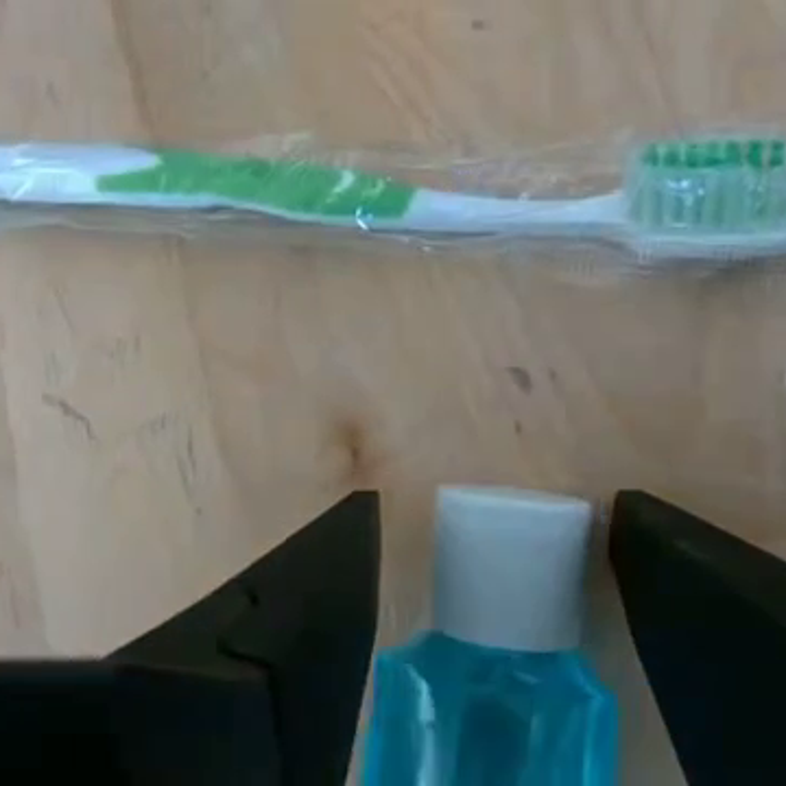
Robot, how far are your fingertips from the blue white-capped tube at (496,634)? The gap is 2.1 cm.
